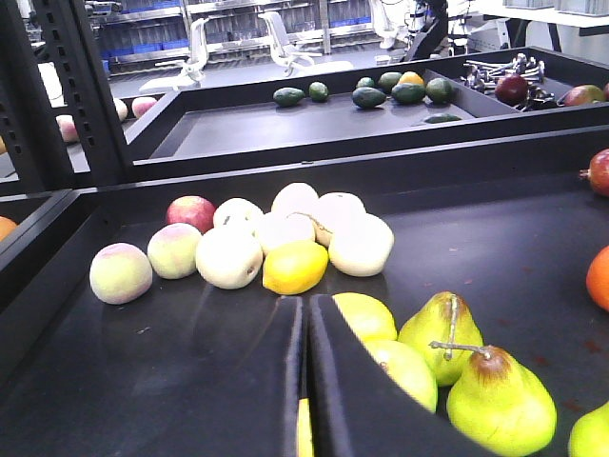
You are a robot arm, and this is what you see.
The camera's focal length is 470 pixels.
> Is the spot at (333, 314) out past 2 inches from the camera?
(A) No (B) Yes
B
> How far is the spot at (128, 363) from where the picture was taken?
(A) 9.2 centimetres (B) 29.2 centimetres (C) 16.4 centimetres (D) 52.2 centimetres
D
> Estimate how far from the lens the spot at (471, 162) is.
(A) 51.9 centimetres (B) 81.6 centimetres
B
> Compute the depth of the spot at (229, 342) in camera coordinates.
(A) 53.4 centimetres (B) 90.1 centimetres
A
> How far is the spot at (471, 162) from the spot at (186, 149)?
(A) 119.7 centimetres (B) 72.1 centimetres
B
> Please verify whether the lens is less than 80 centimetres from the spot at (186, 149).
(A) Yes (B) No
B
